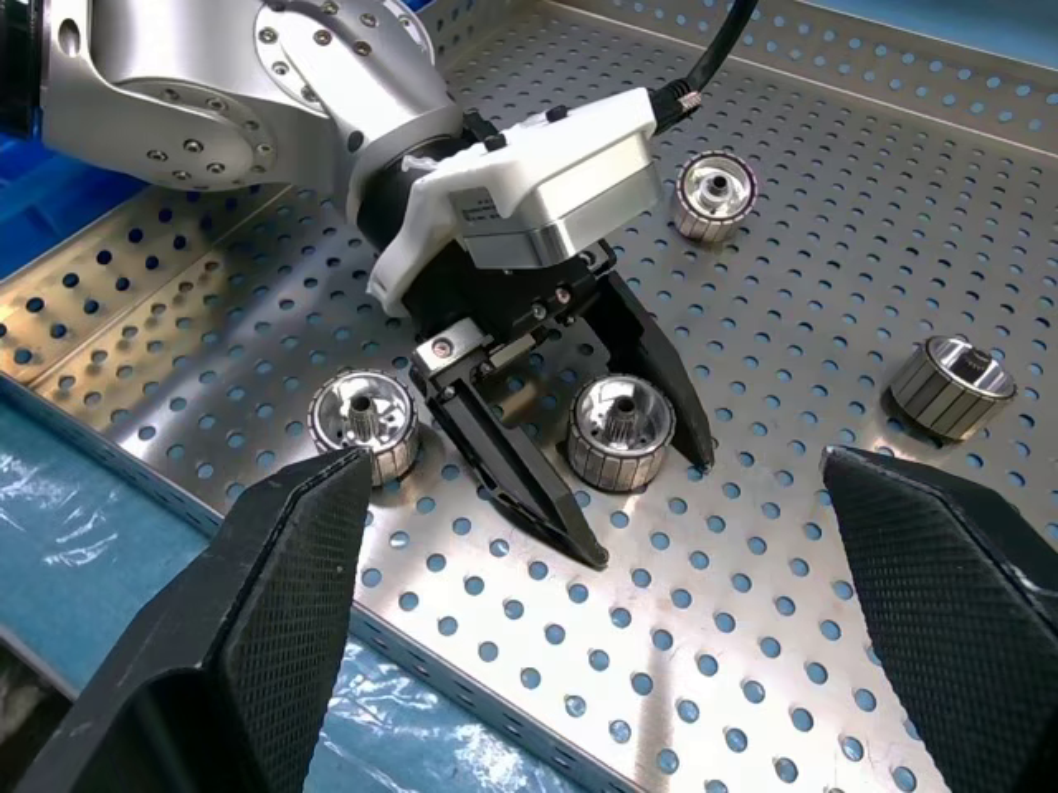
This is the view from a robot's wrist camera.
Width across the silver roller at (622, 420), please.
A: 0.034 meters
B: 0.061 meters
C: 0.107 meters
A

